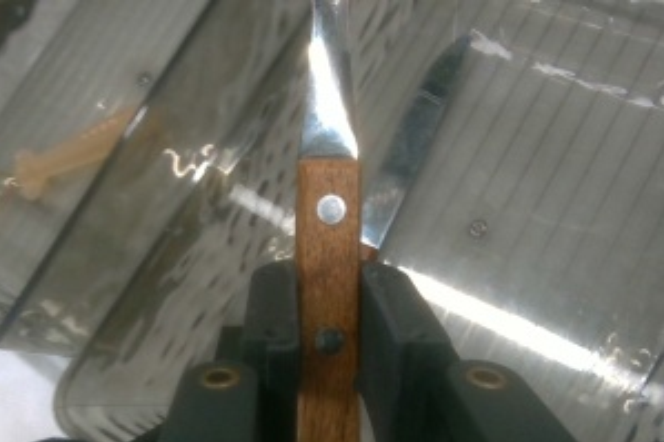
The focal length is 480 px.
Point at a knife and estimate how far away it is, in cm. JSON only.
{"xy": [409, 149], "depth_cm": 20.9}
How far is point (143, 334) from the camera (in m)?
0.158
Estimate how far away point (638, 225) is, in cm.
18.3
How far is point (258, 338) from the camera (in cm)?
7.1
